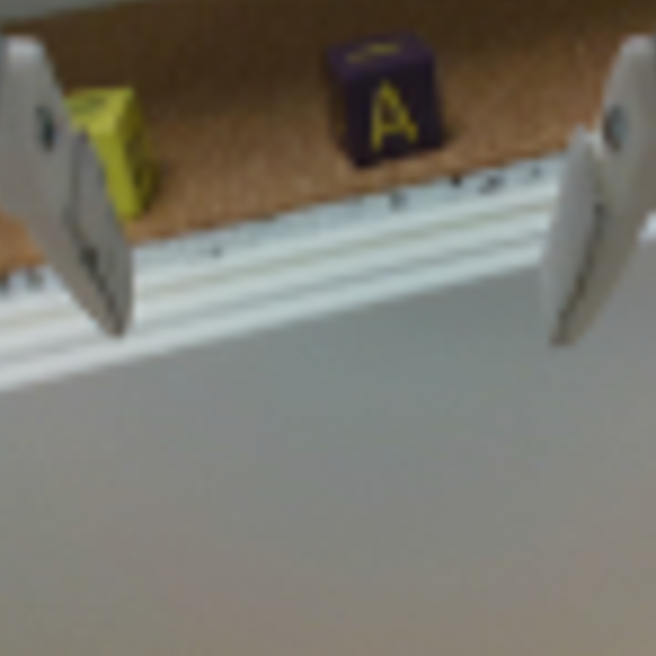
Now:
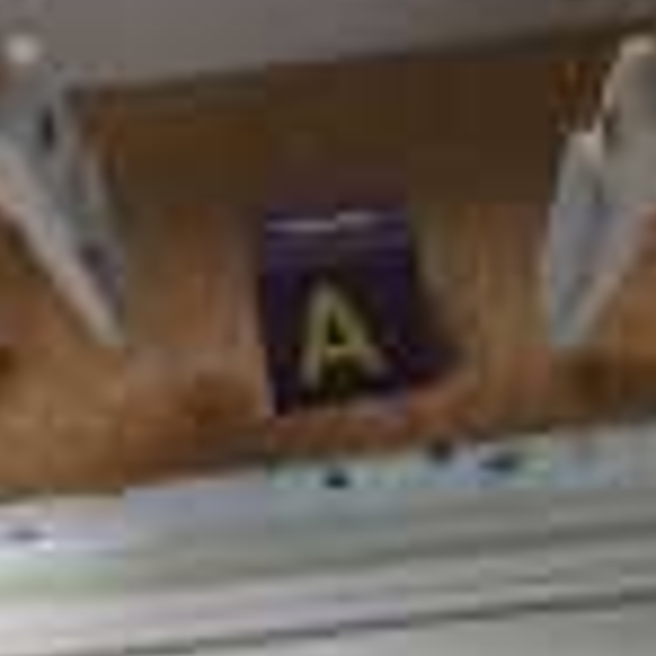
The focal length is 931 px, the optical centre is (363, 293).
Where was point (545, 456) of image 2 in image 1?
[515, 177]
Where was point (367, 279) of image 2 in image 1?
[407, 80]
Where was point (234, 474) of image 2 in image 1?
[341, 200]
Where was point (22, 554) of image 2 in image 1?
[220, 257]
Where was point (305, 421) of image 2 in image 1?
[373, 172]
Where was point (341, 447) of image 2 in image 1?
[400, 181]
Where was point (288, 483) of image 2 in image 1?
[371, 204]
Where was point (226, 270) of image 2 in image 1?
[282, 107]
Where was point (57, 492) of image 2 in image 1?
[238, 218]
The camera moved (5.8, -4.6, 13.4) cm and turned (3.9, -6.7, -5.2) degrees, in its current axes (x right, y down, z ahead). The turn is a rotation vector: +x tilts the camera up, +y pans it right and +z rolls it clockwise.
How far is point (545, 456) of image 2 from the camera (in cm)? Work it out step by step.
In image 1: (515, 177)
Lens distortion: small
With the camera's turn undone = (515, 177) rotated by (-3.9, 6.7, 5.2) degrees = (635, 258)
Parallax in y = 258 - 456 = -198 px
Pixels from centre = 258 - 293 = -35 px
Depth = (focal length * move down - pixels from centre * move ahead) / parallax = (931 * (-4.6) - (-35) * 13.4) / (-198) = (-4282.6 - (-469)) / (-198) = -3813.6 / (-198) = 19.3 cm
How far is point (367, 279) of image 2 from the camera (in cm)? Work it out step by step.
In image 1: (407, 80)
Lens distortion: small
With the camera's turn undone = (407, 80) rotated by (-3.9, 6.7, 5.2) degrees = (532, 153)
Parallax in x = 532 - 367 = 165 px
Pixels from centre = 532 - 363 = 169 px
Depth = (focal length * move right - pixels from centre * move ahead) / parallax = (931 * 5.8 - 169 * 13.4) / 165 = (5399.8 - 2264.6) / 165 = 3135.2 / 165 = 19.0 cm
